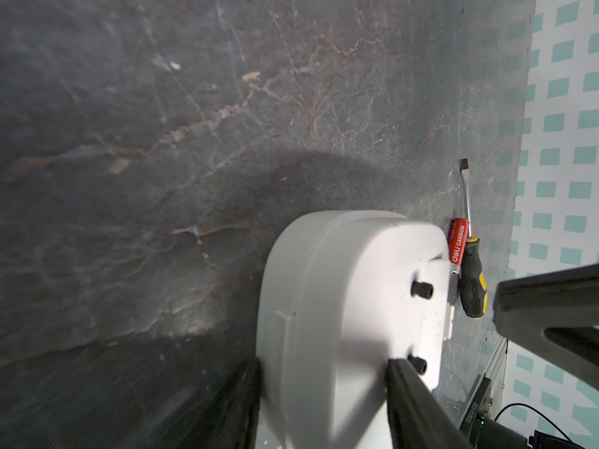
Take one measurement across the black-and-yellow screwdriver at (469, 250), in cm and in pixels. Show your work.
True size ≈ 15.5 cm
Edge pixels: (463, 159), (475, 318)
Size in pixels = √((475 − 463)² + (318 − 159)²) = 159 px
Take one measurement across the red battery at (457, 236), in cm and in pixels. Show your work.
True size ≈ 4.1 cm
Edge pixels: (453, 264), (461, 218)
Size in pixels = √((461 − 453)² + (264 − 218)²) = 47 px
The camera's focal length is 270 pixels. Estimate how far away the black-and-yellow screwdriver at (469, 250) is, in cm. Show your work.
Depth = focal length × true size / size in pixels = 270 × 15.5 / 159 = 26.3 cm
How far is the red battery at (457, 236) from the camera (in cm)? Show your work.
Depth = focal length × true size / size in pixels = 270 × 4.1 / 47 = 23.6 cm
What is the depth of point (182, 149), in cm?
7.5
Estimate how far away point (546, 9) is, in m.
0.514
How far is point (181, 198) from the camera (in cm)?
7.6
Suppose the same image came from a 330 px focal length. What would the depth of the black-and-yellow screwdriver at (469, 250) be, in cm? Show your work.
Depth = focal length × true size / size in pixels = 330 × 15.5 / 159 = 32.2 cm
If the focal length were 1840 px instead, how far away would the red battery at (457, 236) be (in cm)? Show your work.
Depth = focal length × true size / size in pixels = 1840 × 4.1 / 47 = 160.5 cm
